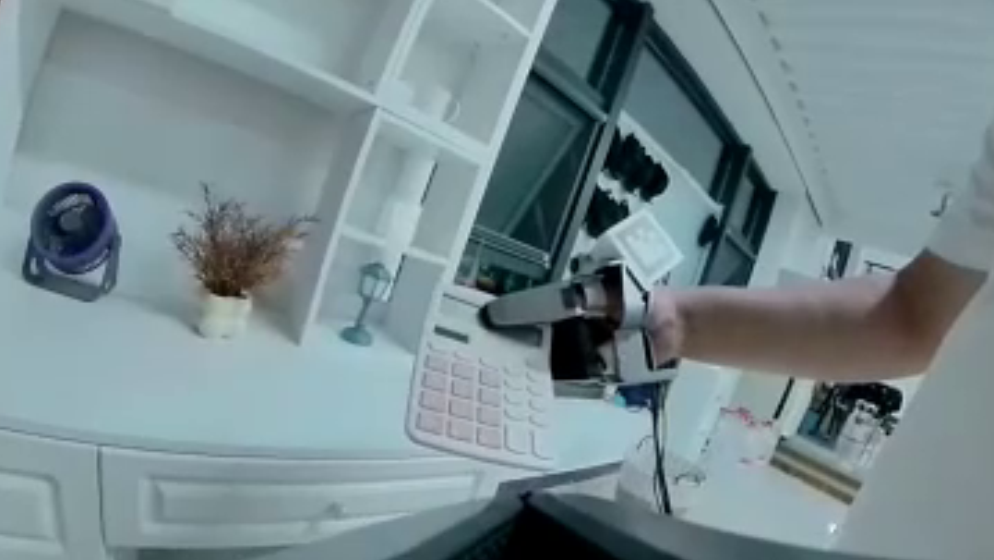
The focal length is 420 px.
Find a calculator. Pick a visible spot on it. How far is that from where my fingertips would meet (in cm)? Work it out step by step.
Where the fingertips would meet: at (537, 488), depth ≈ 11.0 cm
Calculator: at (483, 389), depth ≈ 31.3 cm
Forward = object depth - fingertip depth = 31.3 - 11.0 = 20.3 cm
Right of the fingertips ≈ -2.8 cm
Down from the fingertips ≈ 1.7 cm
Distance = √(forward² + right² + down²) = √(20.3² + (-2.8)² + 1.7²) = 20.6 cm
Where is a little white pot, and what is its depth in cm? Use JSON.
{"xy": [217, 314], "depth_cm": 65.9}
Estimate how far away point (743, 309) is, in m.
0.381
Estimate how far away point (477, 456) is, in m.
0.274
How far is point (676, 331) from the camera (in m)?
0.389
